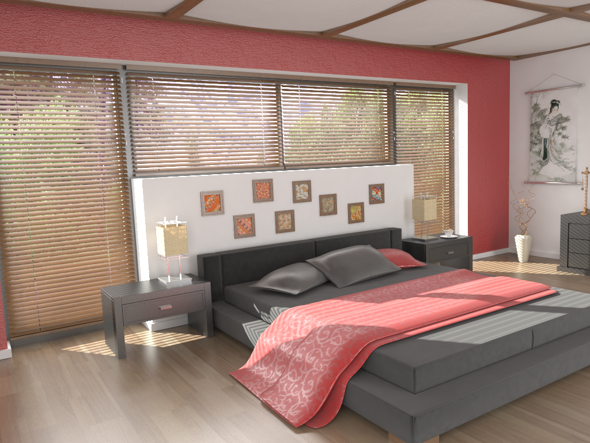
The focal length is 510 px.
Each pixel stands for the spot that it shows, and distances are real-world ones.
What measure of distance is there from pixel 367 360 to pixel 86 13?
10.2ft

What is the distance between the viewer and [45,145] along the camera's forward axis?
3792 millimetres

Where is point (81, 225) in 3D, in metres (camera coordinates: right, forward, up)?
(-1.65, 3.95, -0.03)

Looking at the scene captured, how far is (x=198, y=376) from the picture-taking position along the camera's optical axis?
3142 millimetres

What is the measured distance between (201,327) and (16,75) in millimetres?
2288

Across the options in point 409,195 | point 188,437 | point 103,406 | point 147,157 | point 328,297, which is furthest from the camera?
point 409,195

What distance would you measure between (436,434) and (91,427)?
1.69 meters

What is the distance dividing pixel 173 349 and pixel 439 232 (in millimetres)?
3723

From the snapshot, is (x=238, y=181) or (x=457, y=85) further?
(x=457, y=85)

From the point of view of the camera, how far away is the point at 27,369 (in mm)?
3366

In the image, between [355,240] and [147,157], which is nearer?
[147,157]

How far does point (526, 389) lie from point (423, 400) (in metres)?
0.67

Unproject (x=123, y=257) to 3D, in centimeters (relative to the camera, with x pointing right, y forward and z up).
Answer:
(-140, 416, -29)

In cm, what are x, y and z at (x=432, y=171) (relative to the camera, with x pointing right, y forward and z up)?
(164, 610, 60)

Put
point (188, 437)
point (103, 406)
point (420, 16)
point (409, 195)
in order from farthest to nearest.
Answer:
point (409, 195), point (420, 16), point (103, 406), point (188, 437)

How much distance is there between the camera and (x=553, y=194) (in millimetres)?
6045

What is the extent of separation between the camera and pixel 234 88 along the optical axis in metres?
4.56

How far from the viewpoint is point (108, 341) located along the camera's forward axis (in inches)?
147

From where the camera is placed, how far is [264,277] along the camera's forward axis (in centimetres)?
391

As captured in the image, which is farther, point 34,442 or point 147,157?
point 147,157

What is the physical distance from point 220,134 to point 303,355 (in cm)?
241

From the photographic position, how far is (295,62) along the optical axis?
4684 mm

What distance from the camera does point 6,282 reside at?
3.72 m
